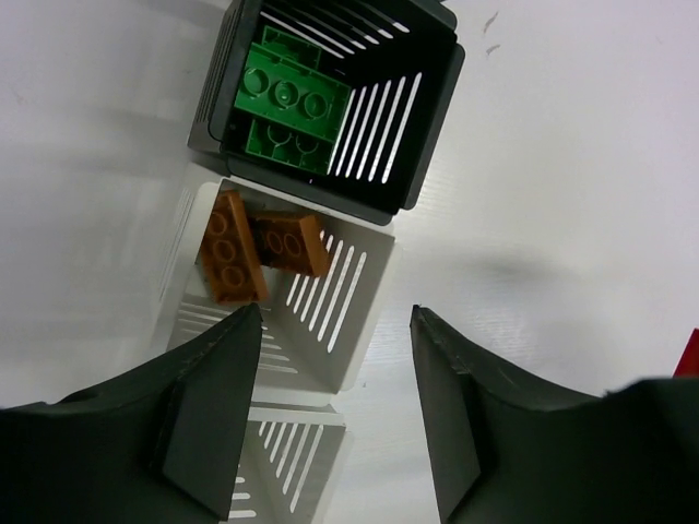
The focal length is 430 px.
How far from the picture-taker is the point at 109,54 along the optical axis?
20.4cm

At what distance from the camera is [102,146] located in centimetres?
21.2

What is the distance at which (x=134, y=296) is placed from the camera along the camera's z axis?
23.7 cm

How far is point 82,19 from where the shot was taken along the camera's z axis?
0.646 ft

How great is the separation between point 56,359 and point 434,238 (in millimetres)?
247

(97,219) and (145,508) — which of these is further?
(97,219)

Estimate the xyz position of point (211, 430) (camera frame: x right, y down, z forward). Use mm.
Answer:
(-33, 39, 98)

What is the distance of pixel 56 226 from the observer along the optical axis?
0.697 ft

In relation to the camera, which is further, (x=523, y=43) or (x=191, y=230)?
(x=523, y=43)

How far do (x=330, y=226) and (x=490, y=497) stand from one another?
0.571 ft

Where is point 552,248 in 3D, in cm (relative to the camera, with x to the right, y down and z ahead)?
(17.5, -1.2, 37.7)

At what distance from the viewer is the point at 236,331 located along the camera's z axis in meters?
0.119

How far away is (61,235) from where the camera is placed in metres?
0.214

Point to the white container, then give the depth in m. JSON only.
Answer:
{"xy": [360, 295], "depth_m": 0.192}

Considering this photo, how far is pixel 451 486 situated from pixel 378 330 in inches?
8.88

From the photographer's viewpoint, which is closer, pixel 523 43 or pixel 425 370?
pixel 425 370

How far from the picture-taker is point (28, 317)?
217 millimetres

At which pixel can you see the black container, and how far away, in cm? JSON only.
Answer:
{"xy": [431, 120], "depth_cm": 17.2}

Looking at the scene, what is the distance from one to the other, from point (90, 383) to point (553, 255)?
36.3 cm
